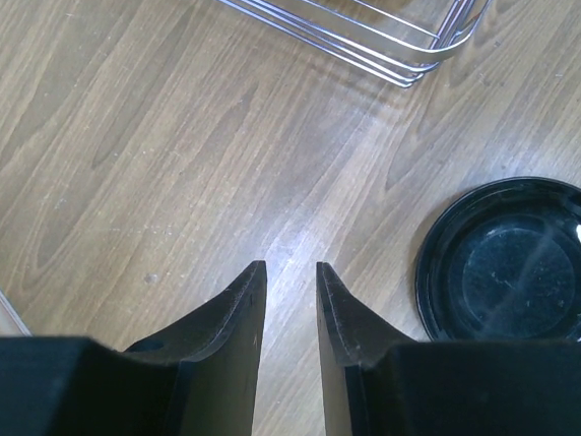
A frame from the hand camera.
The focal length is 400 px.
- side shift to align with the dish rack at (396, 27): Right by 2.9 in
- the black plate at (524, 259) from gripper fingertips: 8.3 in
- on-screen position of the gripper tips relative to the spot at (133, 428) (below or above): Above
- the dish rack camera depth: 11.9 in
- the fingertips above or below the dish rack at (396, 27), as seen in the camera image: Below
